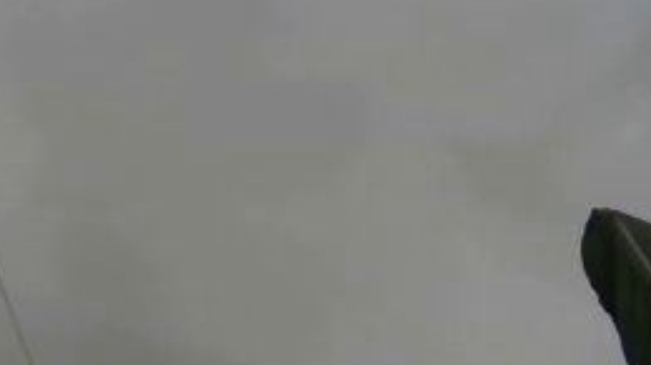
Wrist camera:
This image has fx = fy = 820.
distance from camera to the point at (436, 206)? Answer in inches. 14.8 inches or so.
How far away from the viewer does the point at (584, 3) sit? Answer in inches. 11.9 inches.
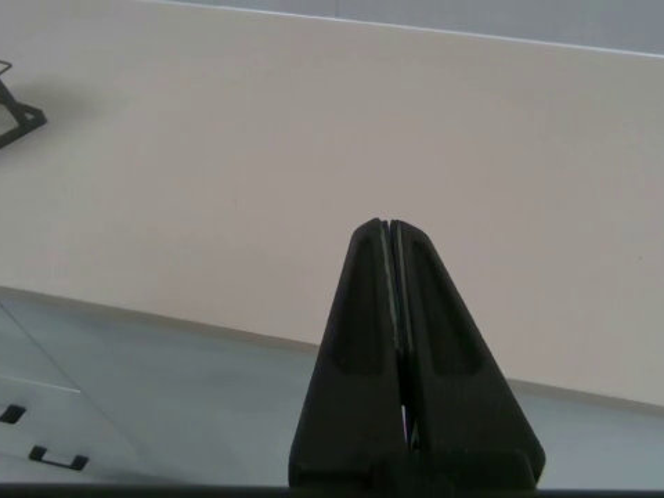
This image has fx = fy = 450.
distance from camera to the point at (39, 450)? Answer in inches. 36.6 inches or so.
How far away from the viewer does the point at (186, 321) sit? Answer in inches. 14.4 inches.
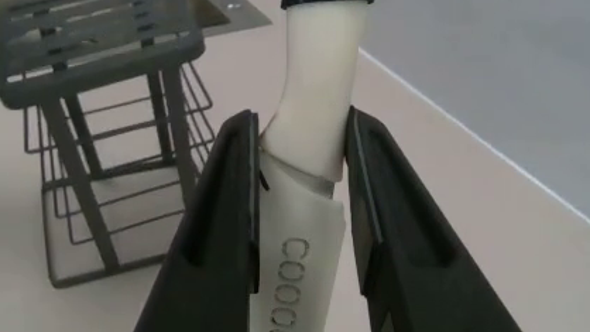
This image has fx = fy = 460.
distance from camera to the point at (247, 60)? Answer in inches. 28.0 inches or so.
How far away from the viewer does the point at (290, 191) sit? Answer in inches. 4.7 inches.
